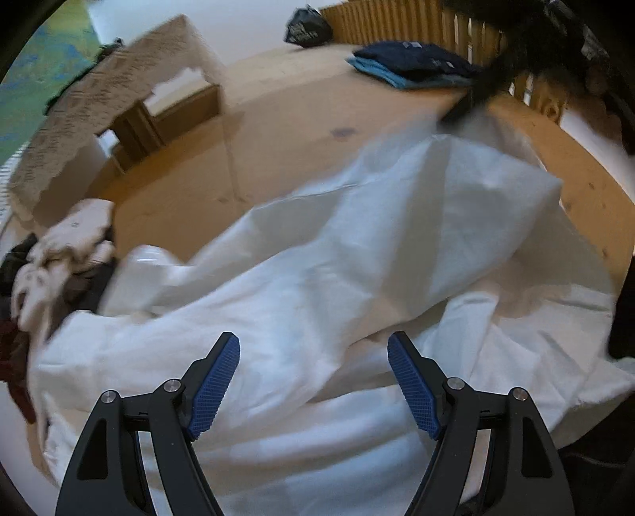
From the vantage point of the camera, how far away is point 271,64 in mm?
790

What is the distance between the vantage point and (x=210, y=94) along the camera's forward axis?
2.840ft

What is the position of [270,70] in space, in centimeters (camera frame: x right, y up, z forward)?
(-16.7, 75.4, 70.0)

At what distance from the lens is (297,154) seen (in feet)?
1.002

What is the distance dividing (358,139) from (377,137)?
27 millimetres

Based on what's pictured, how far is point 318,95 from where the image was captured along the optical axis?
425 millimetres

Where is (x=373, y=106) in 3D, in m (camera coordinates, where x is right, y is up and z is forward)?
(0.106, 0.284, 0.354)

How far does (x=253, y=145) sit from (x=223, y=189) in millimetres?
110

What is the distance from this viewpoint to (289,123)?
0.367 metres

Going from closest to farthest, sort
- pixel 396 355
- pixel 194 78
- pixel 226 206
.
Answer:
pixel 396 355, pixel 226 206, pixel 194 78

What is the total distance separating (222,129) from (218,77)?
140 mm

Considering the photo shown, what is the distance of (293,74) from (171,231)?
637mm

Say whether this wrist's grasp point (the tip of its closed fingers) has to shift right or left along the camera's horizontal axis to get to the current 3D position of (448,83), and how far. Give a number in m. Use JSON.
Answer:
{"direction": "right", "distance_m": 0.313}

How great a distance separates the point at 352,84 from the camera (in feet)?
1.440

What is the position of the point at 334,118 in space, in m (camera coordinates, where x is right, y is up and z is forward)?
(0.034, 0.248, 0.349)

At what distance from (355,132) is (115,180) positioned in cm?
65.3

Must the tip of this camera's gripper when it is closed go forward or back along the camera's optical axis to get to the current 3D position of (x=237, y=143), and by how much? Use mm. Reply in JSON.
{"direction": "forward", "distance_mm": 240}

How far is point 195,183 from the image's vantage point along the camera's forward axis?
33.0 cm

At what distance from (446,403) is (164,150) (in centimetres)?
67.0

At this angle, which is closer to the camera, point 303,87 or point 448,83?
point 448,83

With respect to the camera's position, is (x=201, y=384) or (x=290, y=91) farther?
(x=290, y=91)

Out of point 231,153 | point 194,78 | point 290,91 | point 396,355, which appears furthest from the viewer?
point 194,78

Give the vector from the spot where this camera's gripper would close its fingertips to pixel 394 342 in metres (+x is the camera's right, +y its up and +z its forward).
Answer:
(0.037, 0.001, -0.027)

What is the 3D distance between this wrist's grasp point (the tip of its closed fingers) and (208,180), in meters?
0.300

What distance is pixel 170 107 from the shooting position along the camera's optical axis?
0.866 m

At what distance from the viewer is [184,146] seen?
0.436 m

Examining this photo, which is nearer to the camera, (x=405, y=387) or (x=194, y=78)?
(x=405, y=387)
